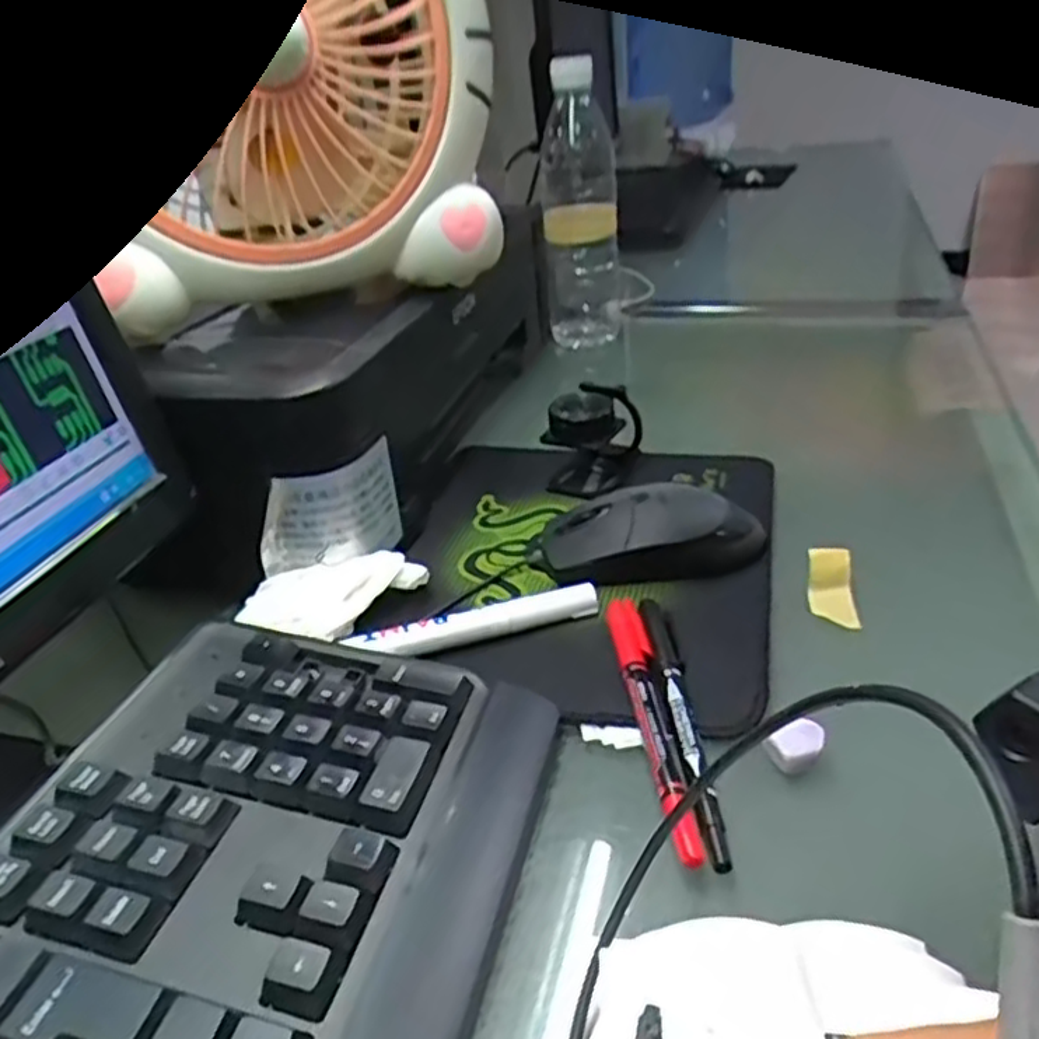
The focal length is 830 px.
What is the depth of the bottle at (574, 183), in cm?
70.9
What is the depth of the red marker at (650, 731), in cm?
33.2
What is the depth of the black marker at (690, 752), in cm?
33.2
